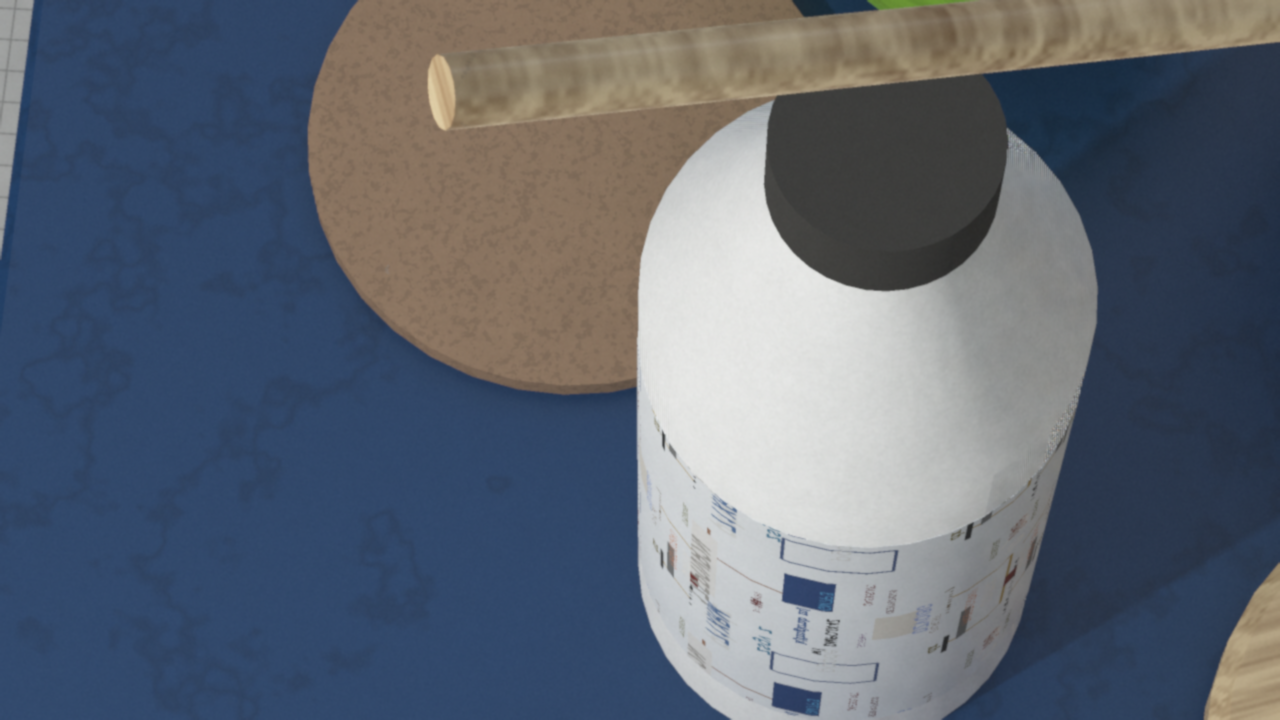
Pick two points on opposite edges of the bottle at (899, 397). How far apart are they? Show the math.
Actual span ≈ 6.2 cm
Opposite edges: (638, 397), (1078, 397)
Apparent span = 1078 - 638 = 440 px
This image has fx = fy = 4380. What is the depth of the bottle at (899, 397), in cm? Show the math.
Distance = focal length * actual span / apparent span = 4380 * 6.2 / 440 = 61.7 cm
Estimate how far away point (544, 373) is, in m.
0.70
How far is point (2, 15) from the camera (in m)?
1.74
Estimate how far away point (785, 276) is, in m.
0.56
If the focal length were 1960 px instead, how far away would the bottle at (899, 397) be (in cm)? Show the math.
Distance = focal length * actual span / apparent span = 1960 * 6.2 / 440 = 27.6 cm
